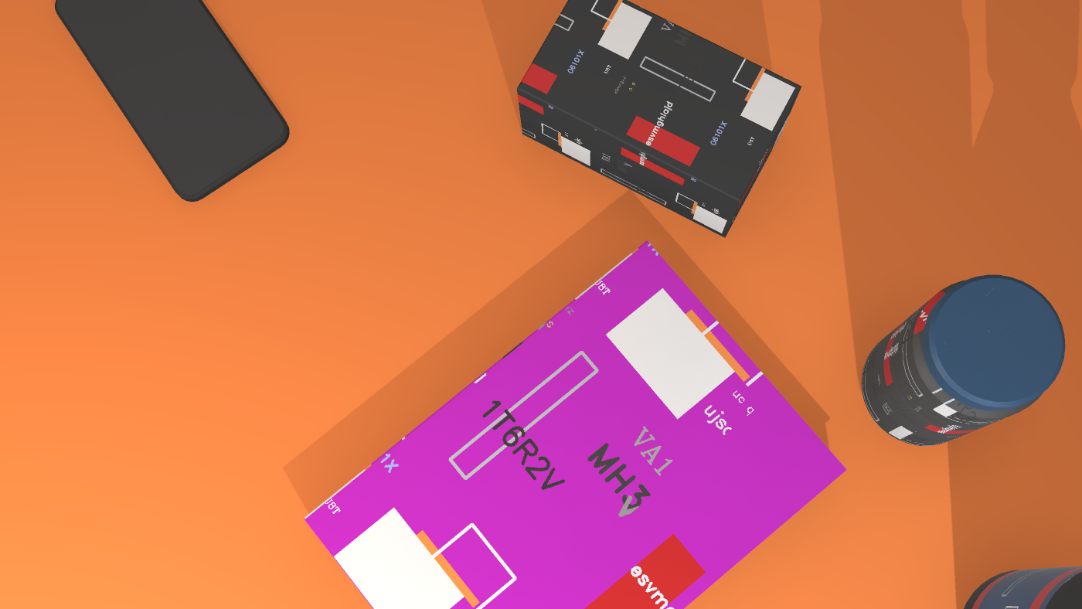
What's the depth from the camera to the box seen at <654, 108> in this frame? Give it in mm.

About 672 mm from the camera.

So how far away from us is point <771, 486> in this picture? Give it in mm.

Estimated at 677 mm.

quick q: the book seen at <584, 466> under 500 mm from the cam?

No.

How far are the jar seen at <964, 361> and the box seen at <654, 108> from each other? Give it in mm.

About 199 mm apart.

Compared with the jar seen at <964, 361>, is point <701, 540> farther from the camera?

Yes.

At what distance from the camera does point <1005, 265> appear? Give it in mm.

Its depth is about 722 mm.

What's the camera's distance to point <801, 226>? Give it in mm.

Around 730 mm.

